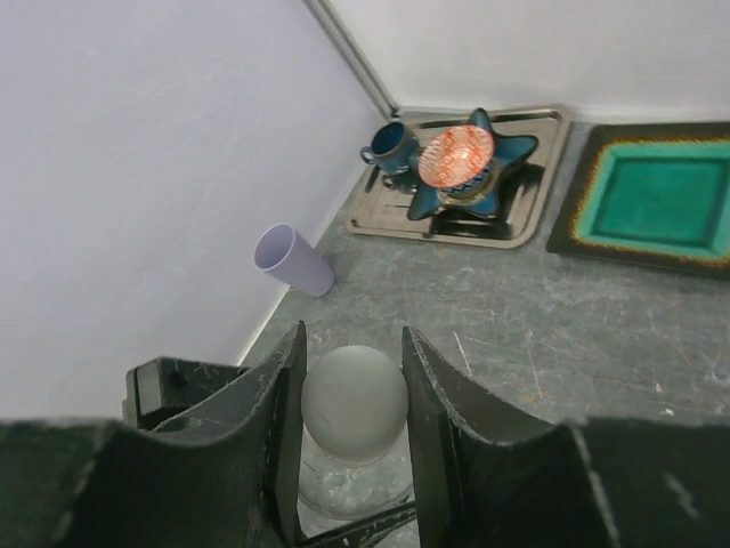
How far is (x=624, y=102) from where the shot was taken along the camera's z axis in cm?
62.4

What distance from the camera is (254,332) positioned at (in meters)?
0.867

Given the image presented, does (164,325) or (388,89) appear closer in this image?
(164,325)

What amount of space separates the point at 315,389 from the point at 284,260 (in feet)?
1.857

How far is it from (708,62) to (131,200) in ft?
2.568

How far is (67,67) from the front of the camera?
0.575m

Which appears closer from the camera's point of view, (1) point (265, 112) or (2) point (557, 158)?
(2) point (557, 158)

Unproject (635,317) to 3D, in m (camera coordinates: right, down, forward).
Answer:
(0.306, 0.048, 0.496)

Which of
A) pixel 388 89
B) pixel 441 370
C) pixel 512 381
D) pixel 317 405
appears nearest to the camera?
pixel 441 370

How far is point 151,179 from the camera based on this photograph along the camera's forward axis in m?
0.686

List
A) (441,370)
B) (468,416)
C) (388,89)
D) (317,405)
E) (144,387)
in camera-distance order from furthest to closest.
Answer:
(388,89)
(144,387)
(317,405)
(441,370)
(468,416)

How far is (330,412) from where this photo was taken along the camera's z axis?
124mm

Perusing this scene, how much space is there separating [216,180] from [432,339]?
0.449 m

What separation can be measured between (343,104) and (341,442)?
33.90 inches

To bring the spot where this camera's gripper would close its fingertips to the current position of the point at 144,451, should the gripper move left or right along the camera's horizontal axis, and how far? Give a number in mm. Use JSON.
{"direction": "left", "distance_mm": 18}

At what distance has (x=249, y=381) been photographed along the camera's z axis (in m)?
0.097

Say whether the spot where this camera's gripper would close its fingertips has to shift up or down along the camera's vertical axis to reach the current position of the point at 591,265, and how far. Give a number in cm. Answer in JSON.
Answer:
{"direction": "up", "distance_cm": 3.3}

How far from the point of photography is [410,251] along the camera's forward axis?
72.0 cm

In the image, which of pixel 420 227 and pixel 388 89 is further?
pixel 388 89

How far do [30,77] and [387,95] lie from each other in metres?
0.612

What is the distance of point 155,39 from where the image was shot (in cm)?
63.4

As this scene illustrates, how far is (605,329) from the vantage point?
50.8 centimetres

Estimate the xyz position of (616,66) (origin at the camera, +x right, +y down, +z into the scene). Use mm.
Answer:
(336, -276, 584)

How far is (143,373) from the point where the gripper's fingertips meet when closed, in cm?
9.4

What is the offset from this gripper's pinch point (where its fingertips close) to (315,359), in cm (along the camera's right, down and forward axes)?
(-7.4, 11.5, 57.1)

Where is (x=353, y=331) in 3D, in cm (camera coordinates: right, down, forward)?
(-1.5, 8.9, 70.7)

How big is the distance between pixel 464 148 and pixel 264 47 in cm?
37.7
